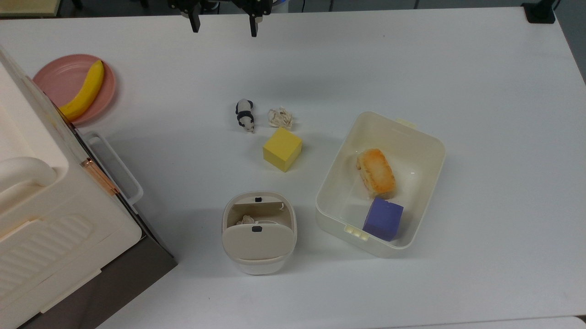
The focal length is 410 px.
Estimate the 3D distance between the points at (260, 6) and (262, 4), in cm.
0.5
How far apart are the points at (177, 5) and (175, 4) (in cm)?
0.7
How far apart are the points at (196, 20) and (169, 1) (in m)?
0.053
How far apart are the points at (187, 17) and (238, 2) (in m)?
0.096
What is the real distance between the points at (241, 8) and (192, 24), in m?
0.092
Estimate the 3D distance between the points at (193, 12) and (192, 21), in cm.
1.3
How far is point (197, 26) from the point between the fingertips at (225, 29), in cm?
4.4
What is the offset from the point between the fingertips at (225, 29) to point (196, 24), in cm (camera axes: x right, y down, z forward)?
-4.4, -0.5, -0.8
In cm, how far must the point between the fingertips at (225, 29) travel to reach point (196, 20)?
4.6
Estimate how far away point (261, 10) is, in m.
0.584
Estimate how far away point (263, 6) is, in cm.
57.7
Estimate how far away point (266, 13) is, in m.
0.587
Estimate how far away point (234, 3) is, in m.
0.573
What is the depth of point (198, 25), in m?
0.638
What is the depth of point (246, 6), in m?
0.580
